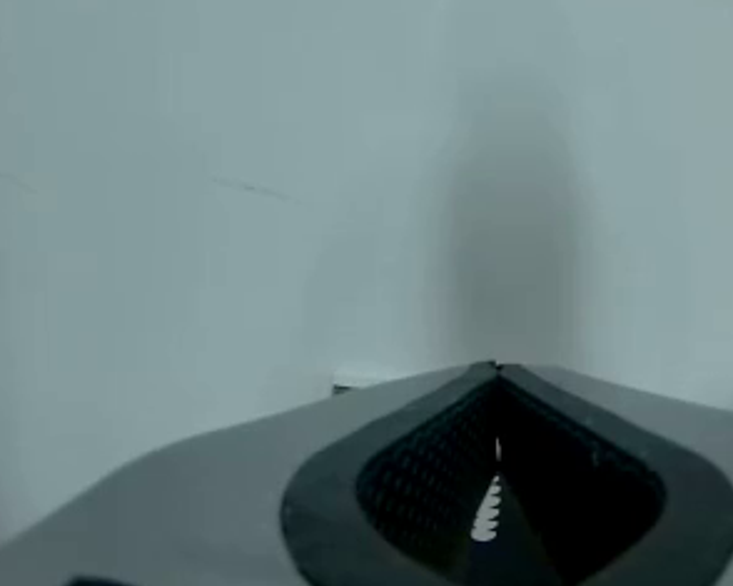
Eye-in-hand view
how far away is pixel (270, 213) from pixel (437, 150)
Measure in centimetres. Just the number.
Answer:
22.8
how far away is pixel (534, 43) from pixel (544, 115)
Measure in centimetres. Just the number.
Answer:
11.4
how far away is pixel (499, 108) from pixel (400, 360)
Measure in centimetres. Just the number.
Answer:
37.7
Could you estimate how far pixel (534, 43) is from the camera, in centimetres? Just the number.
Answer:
42.1
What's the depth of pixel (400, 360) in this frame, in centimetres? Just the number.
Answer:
53.9
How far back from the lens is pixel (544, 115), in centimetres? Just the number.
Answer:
45.0
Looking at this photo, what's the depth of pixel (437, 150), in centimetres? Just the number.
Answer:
46.5
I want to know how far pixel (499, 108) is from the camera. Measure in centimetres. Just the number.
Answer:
44.9
